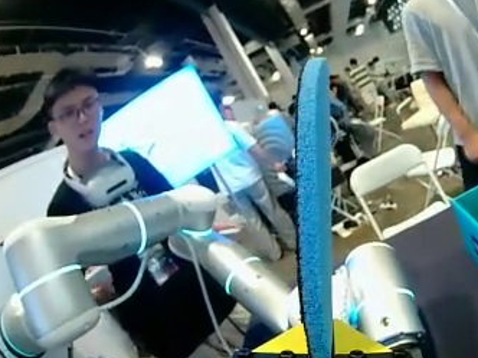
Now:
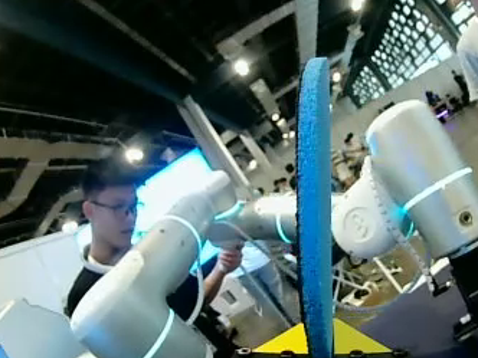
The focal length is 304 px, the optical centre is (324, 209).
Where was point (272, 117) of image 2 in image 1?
[300, 31]
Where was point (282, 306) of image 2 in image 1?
[273, 224]
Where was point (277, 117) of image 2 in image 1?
[305, 31]
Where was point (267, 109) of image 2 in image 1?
[295, 24]
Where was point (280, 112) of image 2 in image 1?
[308, 28]
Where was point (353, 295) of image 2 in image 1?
[342, 224]
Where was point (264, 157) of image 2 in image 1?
[288, 70]
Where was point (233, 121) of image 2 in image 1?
[259, 32]
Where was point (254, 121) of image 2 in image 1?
[281, 33]
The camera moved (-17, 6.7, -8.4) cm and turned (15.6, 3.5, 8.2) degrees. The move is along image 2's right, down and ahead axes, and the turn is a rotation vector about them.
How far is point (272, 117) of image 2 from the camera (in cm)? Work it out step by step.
In image 1: (300, 31)
Lens distortion: too large to triangulate
Depth by eye ≈ 712.4 cm
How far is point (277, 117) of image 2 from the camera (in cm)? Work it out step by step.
In image 1: (305, 31)
Lens distortion: too large to triangulate
Depth by eye ≈ 711.6 cm
